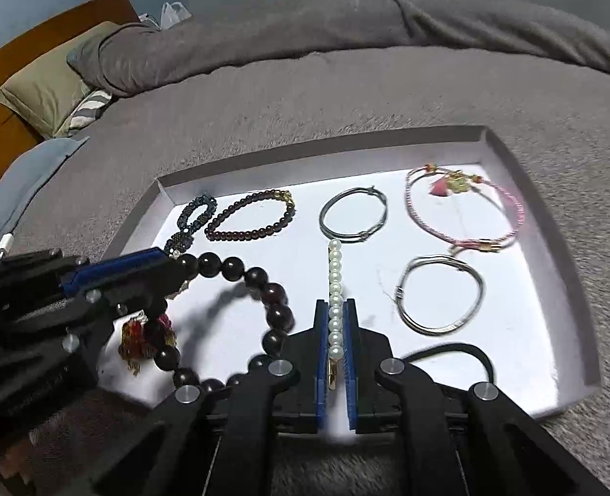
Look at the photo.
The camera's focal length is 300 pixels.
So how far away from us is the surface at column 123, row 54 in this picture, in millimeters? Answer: Maybe 714 millimetres.
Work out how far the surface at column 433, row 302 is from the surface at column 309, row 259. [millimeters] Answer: It comes to 80 millimetres.
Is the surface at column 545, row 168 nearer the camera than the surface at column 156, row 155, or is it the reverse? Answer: Looks like the surface at column 545, row 168.
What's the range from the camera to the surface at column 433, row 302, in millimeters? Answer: The camera is 143 millimetres from the surface at column 433, row 302.
